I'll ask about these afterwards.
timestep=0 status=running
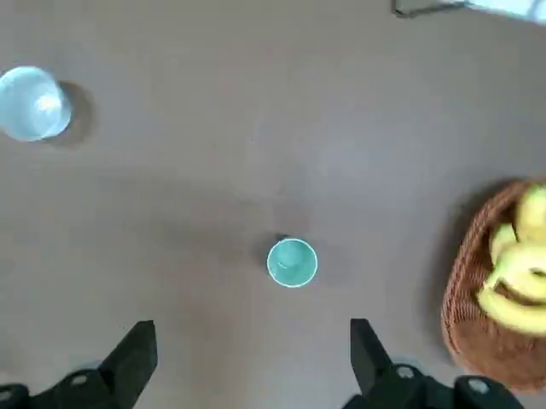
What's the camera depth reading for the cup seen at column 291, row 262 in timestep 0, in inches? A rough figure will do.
23

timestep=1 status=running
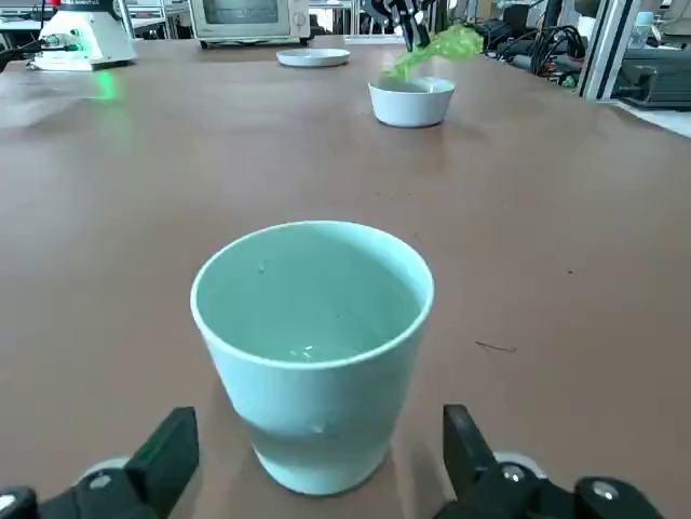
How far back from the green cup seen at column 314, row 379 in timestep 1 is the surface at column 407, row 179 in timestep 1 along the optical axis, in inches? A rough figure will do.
12

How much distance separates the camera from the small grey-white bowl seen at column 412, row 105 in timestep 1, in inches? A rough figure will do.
21

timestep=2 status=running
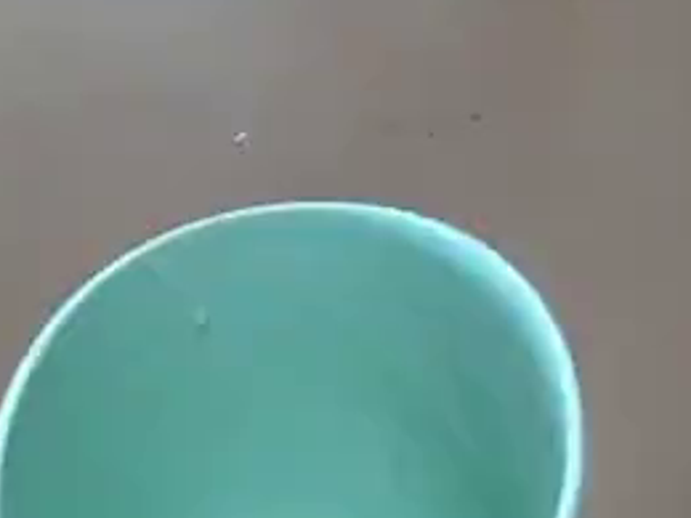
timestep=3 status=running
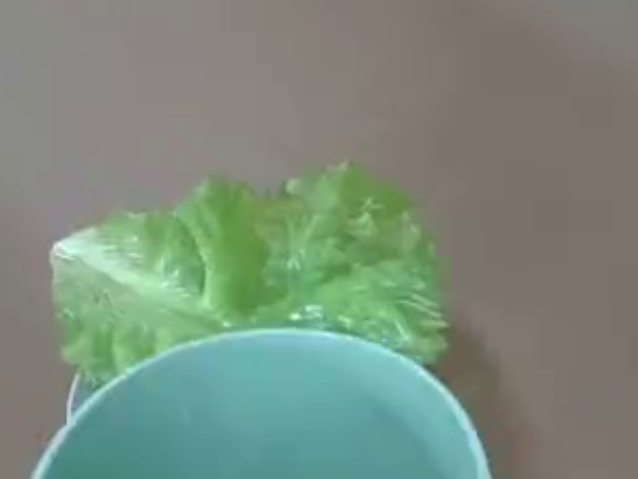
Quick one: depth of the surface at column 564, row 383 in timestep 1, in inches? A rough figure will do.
8

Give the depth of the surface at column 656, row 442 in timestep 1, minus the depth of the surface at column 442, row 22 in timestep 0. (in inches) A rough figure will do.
-15

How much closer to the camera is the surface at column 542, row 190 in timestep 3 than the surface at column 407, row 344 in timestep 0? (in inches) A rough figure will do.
9

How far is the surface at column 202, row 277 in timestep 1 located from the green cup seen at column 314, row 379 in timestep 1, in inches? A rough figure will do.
2

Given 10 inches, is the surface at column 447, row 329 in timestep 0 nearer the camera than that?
Nope.

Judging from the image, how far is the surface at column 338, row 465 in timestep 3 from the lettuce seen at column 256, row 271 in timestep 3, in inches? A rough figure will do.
7

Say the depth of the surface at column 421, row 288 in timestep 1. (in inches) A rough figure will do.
5

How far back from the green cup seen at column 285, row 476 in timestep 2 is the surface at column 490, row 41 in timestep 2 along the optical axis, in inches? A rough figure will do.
9

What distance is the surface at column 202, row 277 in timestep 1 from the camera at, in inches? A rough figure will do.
5

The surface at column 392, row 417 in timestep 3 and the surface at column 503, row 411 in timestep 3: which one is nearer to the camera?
surface at column 392, row 417 in timestep 3

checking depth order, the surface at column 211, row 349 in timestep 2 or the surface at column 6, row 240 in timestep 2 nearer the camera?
surface at column 211, row 349 in timestep 2

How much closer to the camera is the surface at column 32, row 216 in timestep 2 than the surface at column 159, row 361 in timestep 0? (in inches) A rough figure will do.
12

